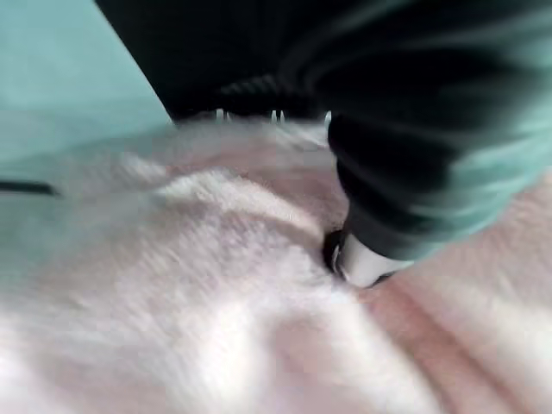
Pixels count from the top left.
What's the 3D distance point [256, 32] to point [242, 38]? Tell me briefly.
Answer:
Looks like 0.039 m.
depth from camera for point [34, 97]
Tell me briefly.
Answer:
Roughly 0.120 m from the viewpoint.
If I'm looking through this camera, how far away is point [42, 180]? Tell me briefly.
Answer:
About 0.131 m.
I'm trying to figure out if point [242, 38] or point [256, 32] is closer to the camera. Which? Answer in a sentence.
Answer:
That's point [256, 32].
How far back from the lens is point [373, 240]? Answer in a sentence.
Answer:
I'd estimate 0.070 m.
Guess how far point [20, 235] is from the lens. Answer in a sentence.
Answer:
It's 0.116 m away.
